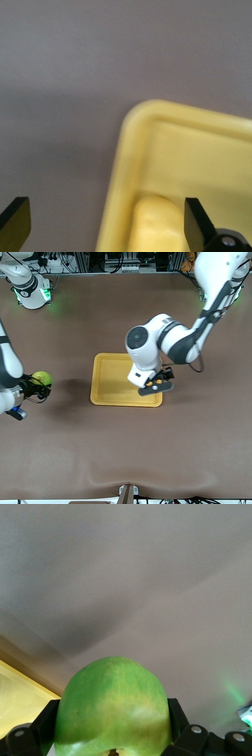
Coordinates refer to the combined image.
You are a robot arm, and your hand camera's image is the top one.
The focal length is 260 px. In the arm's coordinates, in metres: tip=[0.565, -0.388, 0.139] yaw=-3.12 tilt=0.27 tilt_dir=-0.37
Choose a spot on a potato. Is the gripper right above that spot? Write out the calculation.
Potato: pixel (155, 234)
Where the gripper would land: (146, 170)
Offset right in the picture ~ 0.015 m
Offset up in the picture ~ -0.055 m
Picture right, in the arm's axes = (cos(yaw), sin(yaw)) = (cos(-3.12), sin(-3.12)) = (-1.000, -0.022)
Picture up, in the arm's axes = (-sin(yaw), cos(yaw)) = (0.022, -1.000)
Move = offset right * picture right + offset up * picture up = 0.015 * (-1.000, -0.022) + (-0.055) * (0.022, -1.000) = (-0.016, 0.055) m
Target = tip + move = (0.565, -0.388) + (-0.016, 0.055) = (0.549, -0.333) m
Distance to move = sqrt((-0.016)**2 + 0.055**2) = 0.057 m
Lined up (within 0.02 m)? 0.057 >= 0.02, so no
